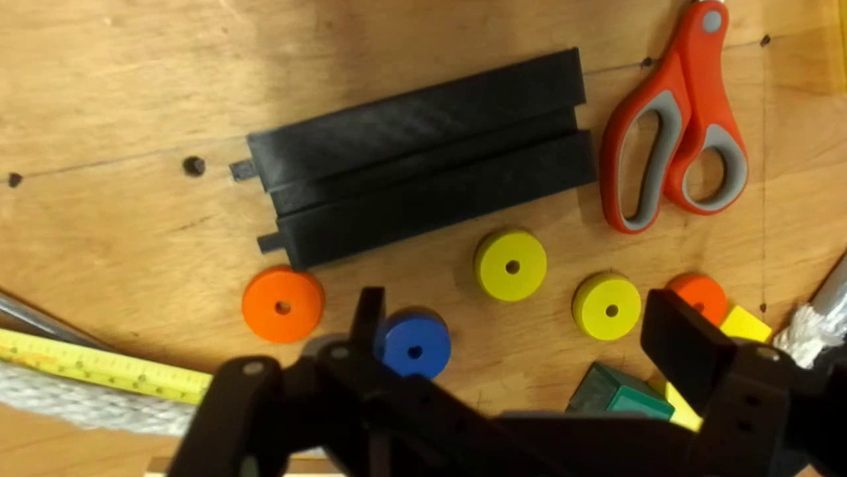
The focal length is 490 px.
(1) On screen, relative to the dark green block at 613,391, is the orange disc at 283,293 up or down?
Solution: up
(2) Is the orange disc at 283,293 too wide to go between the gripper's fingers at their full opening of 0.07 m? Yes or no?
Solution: No.
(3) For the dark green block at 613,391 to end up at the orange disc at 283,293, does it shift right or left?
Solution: left
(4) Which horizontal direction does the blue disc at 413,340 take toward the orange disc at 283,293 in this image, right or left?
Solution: left
